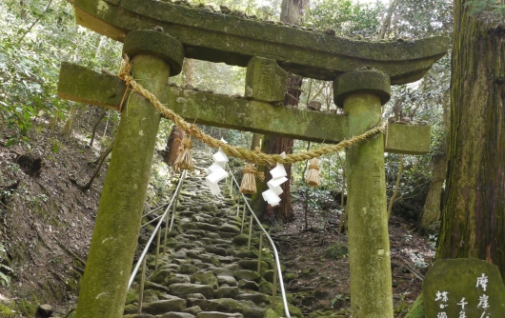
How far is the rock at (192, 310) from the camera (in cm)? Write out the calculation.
Edges: (183, 311), (203, 311)
Actual size ≈ 20.6 cm
Apparent size = 203 − 183 = 20 px
Focal length ≈ 400 px
Distance = focal length × actual size ÷ apparent size = 400 × 20.6 ÷ 20 = 412.0 cm
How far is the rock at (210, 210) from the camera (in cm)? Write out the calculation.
Edges: (201, 209), (217, 209)
Actual size ≈ 33.6 cm
Apparent size = 217 − 201 = 16 px
Distance = focal length × actual size ÷ apparent size = 400 × 33.6 ÷ 16 = 840.0 cm
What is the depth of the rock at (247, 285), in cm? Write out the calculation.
Edges: (238, 283), (259, 286)
Actual size ≈ 27.6 cm
Apparent size = √((259 − 238)² + (286 − 283)²) = 21 px
Distance = focal length × actual size ÷ apparent size = 400 × 27.6 ÷ 21 = 525.7 cm
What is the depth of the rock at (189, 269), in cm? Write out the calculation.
Edges: (179, 268), (197, 269)
Actual size ≈ 24.3 cm
Apparent size = √((197 − 179)² + (269 − 268)²) = 18 px
Distance = focal length × actual size ÷ apparent size = 400 × 24.3 ÷ 18 = 540.0 cm
